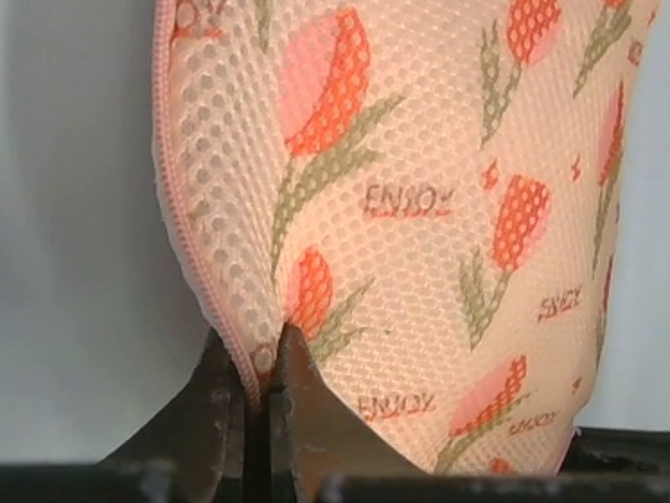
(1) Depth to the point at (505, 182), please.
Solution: Approximately 184 millimeters
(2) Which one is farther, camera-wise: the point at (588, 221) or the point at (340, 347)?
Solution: The point at (588, 221)
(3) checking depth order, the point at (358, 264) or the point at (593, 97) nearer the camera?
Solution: The point at (358, 264)
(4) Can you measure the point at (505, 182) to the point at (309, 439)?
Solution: Approximately 114 millimeters
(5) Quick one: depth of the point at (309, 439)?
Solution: Approximately 87 millimeters
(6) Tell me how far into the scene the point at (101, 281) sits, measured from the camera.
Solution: Approximately 150 millimeters
